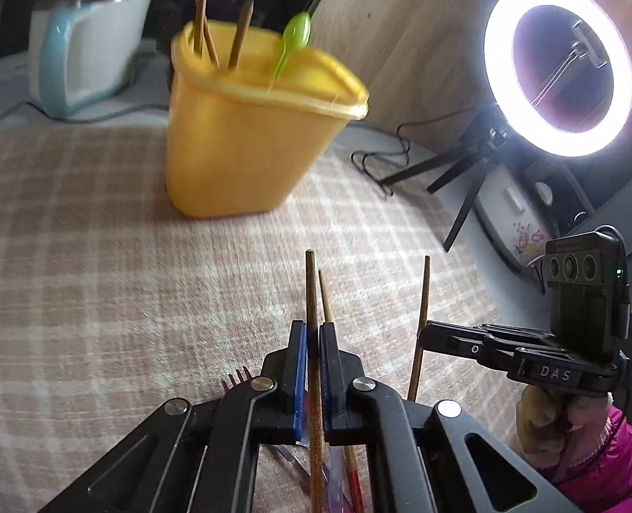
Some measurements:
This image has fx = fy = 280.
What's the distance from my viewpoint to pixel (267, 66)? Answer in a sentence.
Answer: Seen from the camera, pixel (267, 66) lies at a depth of 20.9 cm.
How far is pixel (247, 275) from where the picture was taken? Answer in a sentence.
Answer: The estimated depth of pixel (247, 275) from the camera is 22.6 cm.
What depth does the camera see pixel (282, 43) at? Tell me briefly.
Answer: The picture puts pixel (282, 43) at a depth of 19.6 cm.
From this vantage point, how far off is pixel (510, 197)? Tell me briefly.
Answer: Measured from the camera, pixel (510, 197) is 48.3 cm away.
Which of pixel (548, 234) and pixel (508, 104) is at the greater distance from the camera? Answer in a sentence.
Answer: As for pixel (548, 234) and pixel (508, 104), the farther away is pixel (548, 234).
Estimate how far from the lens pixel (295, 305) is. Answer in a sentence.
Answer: As far as I can tell, pixel (295, 305) is 23.4 cm from the camera.
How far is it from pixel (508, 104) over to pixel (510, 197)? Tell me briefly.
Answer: The straight-line distance between pixel (508, 104) and pixel (510, 197) is 29.1 cm.
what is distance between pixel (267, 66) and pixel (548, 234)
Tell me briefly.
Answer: As the crow flies, pixel (267, 66) to pixel (548, 234) is 63.1 cm.
